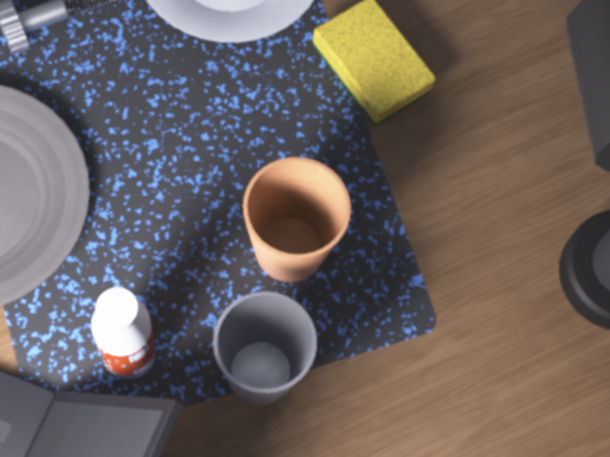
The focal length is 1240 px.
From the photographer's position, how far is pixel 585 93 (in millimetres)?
688

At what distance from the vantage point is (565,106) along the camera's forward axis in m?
1.157

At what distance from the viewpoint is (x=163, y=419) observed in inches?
33.59

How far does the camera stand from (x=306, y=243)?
1.091 meters

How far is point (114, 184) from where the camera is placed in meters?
1.102

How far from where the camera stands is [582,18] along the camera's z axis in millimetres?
689

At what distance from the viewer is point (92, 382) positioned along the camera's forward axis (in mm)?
1044

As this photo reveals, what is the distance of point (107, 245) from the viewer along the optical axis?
1083 millimetres
